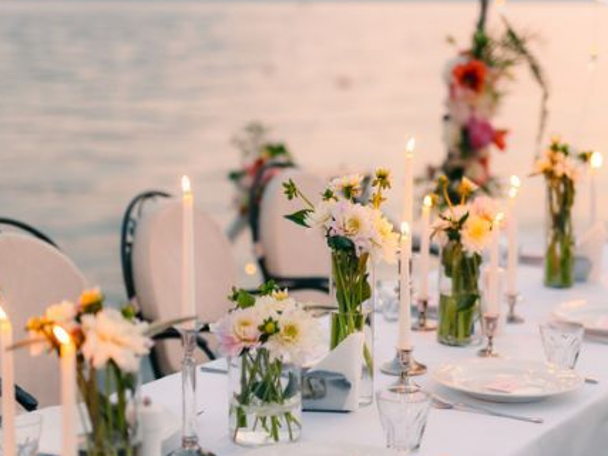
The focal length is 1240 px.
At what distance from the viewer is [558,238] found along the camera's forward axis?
321 cm

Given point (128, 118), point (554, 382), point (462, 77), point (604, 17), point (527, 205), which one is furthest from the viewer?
point (604, 17)

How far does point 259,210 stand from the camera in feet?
12.9

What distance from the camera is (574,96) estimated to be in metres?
14.3

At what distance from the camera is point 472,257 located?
258 cm

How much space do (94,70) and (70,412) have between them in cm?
1320

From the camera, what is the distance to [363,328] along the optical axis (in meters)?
2.18

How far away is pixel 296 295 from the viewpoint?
3.91 meters

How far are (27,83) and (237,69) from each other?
3.58 m

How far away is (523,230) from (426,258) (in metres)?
6.96

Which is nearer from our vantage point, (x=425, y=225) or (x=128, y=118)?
(x=425, y=225)

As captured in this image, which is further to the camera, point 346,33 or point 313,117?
point 346,33

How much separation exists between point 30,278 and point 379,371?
83cm

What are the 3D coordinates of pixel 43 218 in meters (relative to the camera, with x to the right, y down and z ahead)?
(-1.96, -0.07, 9.46)

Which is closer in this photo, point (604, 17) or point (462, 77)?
point (462, 77)

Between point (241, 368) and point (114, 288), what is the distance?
6.13 meters

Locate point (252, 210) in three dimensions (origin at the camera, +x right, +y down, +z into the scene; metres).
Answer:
(-0.16, -0.06, 3.91)

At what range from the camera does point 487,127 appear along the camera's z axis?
171 inches

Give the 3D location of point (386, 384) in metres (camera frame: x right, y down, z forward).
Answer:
(0.16, 0.30, 2.36)

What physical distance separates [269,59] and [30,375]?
1457 centimetres

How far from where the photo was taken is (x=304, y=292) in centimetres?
397

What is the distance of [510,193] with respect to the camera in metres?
2.66

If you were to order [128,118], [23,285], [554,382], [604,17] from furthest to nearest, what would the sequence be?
1. [604,17]
2. [128,118]
3. [23,285]
4. [554,382]
